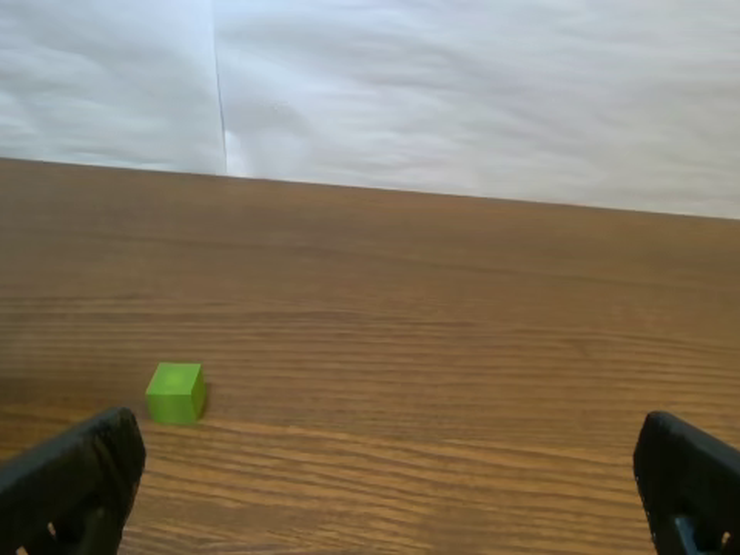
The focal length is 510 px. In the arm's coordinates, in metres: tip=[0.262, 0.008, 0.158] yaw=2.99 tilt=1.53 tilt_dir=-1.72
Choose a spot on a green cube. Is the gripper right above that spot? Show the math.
Green cube: pixel (176, 392)
Spot straight below the gripper: below the picture
Gap right in the picture ≈ -0.120 m
Gap up in the picture ≈ 0.152 m
Picture right, in the arm's axes = (cos(yaw), sin(yaw)) = (cos(2.99), sin(2.99)) = (-0.989, 0.151)
Picture up, in the arm's axes = (-sin(yaw), cos(yaw)) = (-0.151, -0.989)
Move = gap right × picture right + gap up × picture up = -0.120 × (-0.989, 0.151) + 0.152 × (-0.151, -0.989) = (0.096, -0.168) m
Target = tip + move = (0.262, 0.008) + (0.096, -0.168) = (0.358, -0.160) m
Distance to move = √(0.096² + (-0.168)²) = 0.193 m
Lined up (within 0.02 m)? 0.193 ≥ 0.02, so no
